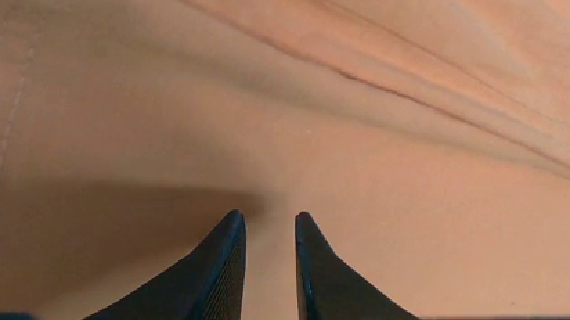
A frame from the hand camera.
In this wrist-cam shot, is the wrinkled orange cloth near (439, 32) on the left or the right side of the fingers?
Relative to the end effector, the wrinkled orange cloth near (439, 32) falls on the right.
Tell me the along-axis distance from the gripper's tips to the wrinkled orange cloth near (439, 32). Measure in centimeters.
The approach-axis offset between the TCP and the wrinkled orange cloth near (439, 32) is 6.0 centimeters.
